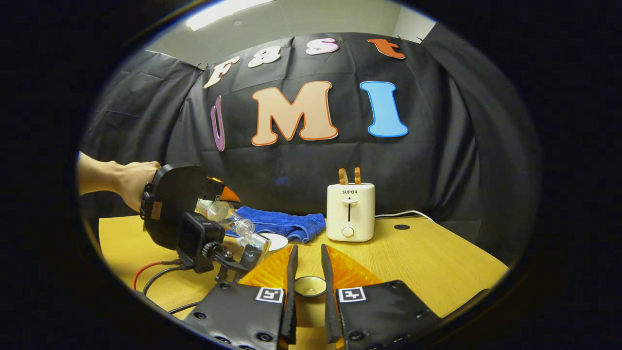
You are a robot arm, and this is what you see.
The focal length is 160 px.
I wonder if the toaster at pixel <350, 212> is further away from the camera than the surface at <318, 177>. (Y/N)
N
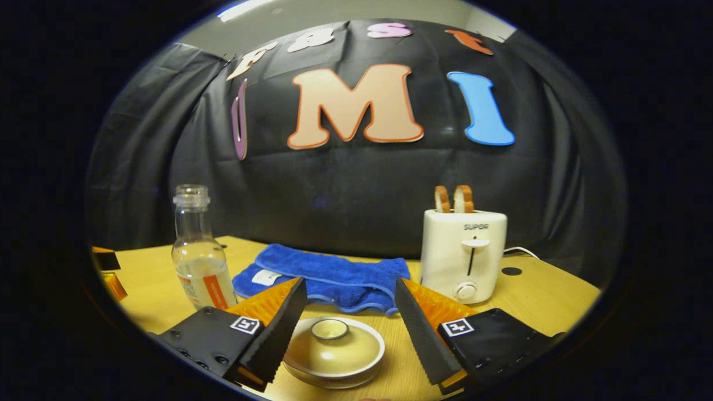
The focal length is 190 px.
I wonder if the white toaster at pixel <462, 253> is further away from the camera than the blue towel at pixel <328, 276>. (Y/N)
N
